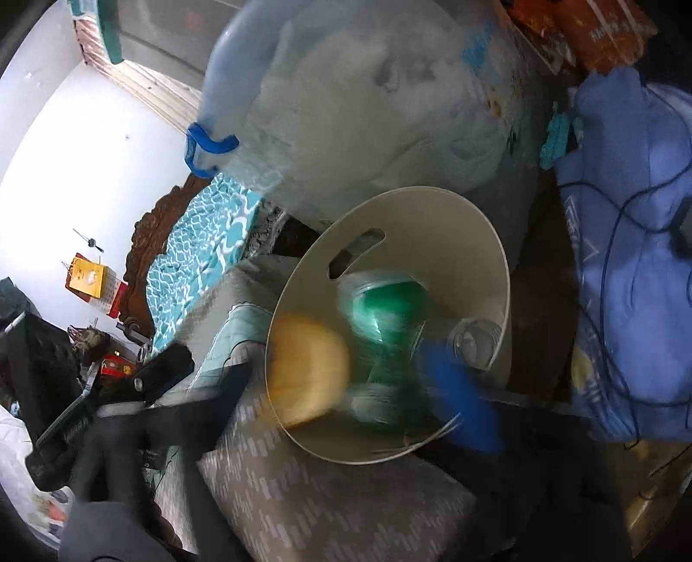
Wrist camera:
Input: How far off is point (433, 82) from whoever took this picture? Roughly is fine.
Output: 0.13m.
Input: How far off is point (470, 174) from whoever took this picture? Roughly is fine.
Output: 0.19m.
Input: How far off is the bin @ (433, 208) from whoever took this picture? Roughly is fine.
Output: 0.19m.
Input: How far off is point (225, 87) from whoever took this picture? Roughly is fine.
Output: 0.14m.
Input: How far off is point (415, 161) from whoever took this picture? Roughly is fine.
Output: 0.19m.
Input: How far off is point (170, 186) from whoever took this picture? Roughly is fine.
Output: 1.94m.
